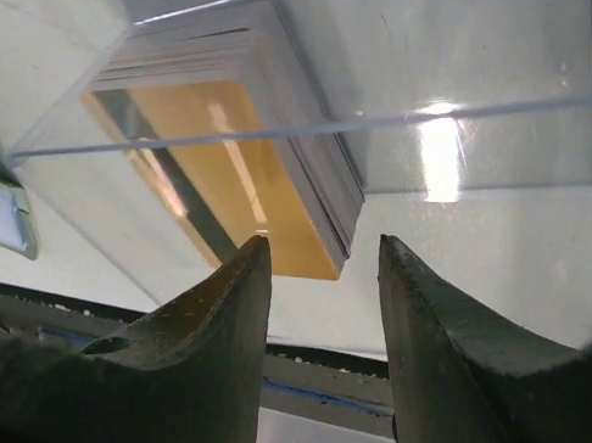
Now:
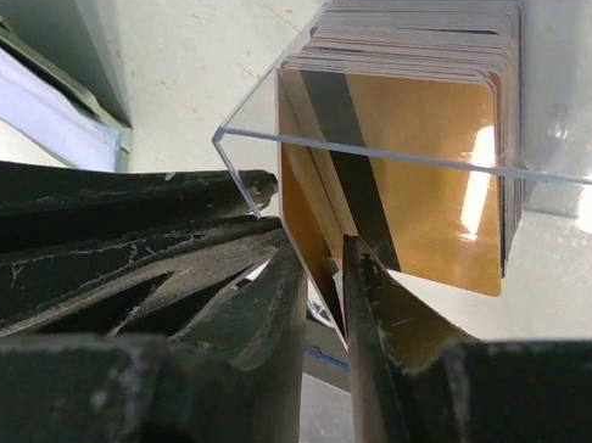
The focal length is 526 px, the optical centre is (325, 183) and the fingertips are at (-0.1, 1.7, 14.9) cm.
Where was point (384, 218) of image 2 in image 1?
[212, 215]
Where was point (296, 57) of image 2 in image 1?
[90, 82]
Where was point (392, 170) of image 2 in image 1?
[192, 162]
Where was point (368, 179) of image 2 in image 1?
[184, 178]
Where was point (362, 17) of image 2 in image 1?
[151, 38]
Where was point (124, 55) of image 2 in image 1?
out of view
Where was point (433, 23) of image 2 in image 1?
[203, 31]
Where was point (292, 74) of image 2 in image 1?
[88, 97]
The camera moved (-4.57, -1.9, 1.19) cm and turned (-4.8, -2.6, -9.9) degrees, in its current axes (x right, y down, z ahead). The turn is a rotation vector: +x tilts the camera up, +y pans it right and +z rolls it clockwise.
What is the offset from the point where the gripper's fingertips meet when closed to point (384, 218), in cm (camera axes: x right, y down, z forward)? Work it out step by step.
In image 1: (212, 215)
Lens distortion: small
Without the rotation = (212, 215) rotated by (4.8, 2.6, 9.9) degrees = (237, 153)
Disparity in x = 237 - 384 = -147 px
Pixels from centre = 237 - 325 = -88 px
Depth = (focal length * move right - pixels from centre * move ahead) / disparity = (526 * (-4.57) - (-88) * 1.19) / (-147) = (-2403.82 - (-104.72)) / (-147) = -2299.1 / (-147) = 15.6 cm
Right of the camera = (x - centre x) * depth / focal length = (384 - 325) * 15.6 / 526 = 1.7 cm
Down from the camera = (y - centre y) * depth / focal length = (218 - 183) * 15.6 / 526 = 1.0 cm
Offset = (right, down, depth) - fingertips = (1.7, 1.0, 15.6) - (-0.1, 1.7, 14.9) = (1.8, -0.7, 0.7) cm
Between the fingers? maybe
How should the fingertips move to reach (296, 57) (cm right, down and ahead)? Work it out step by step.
In image 1: (90, 82)
Lens distortion: small
Without the rotation = (90, 82) rotated by (4.8, 2.6, 9.9) degrees = (138, 1)
Disparity in x = 138 - 296 = -158 px
Pixels from centre = 138 - 325 = -187 px
Depth = (focal length * move right - pixels from centre * move ahead) / disparity = (526 * (-4.57) - (-187) * 1.19) / (-158) = (-2403.82 - (-222.53)) / (-158) = -2181.29 / (-158) = 13.8 cm
Right of the camera = (x - centre x) * depth / focal length = (296 - 325) * 13.8 / 526 = -0.8 cm
Down from the camera = (y - centre y) * depth / focal length = (57 - 183) * 13.8 / 526 = -3.3 cm
Offset = (right, down, depth) - fingertips = (-0.8, -3.3, 13.8) - (-0.1, 1.7, 14.9) = (-0.7, -5.0, -1.1) cm
Between the fingers? no
